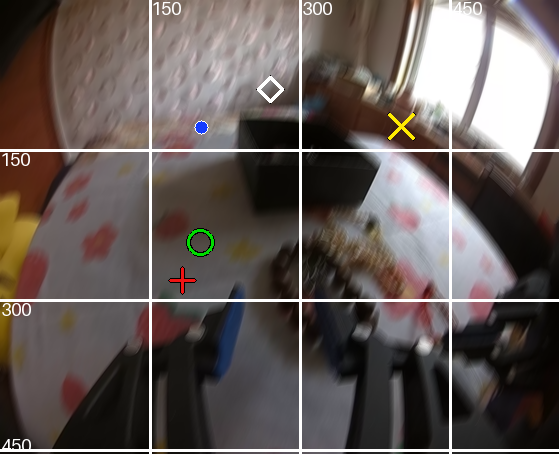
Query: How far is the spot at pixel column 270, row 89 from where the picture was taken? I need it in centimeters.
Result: 172.8
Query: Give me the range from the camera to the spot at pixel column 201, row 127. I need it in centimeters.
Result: 100.2
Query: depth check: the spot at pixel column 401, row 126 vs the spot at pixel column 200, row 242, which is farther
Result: spot at pixel column 401, row 126
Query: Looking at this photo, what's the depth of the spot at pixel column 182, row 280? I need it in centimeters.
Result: 14.5
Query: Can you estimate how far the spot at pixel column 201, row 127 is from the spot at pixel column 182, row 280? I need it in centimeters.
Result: 111.6
